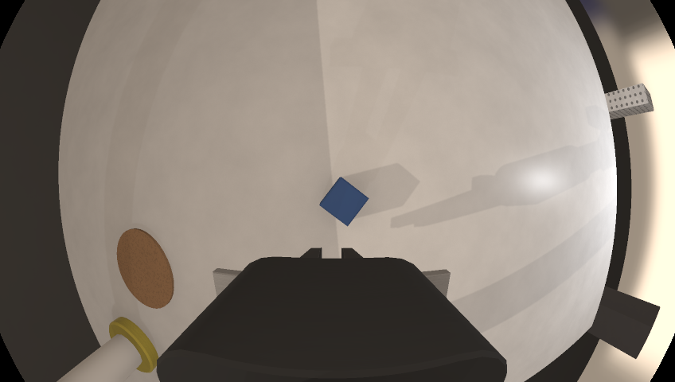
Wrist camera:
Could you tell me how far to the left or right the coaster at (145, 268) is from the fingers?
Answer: 208 mm to the left, more or less.
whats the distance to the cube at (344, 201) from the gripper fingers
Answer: 38 mm.
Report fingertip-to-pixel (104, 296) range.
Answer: 351 mm, roughly.
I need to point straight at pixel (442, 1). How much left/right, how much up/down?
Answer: Adjust 134 mm to the right and 275 mm up.
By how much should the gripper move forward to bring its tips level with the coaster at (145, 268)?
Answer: Something like 23 mm.
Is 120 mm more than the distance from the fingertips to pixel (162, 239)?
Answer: no
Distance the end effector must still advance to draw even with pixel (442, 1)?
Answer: Still 41 mm.
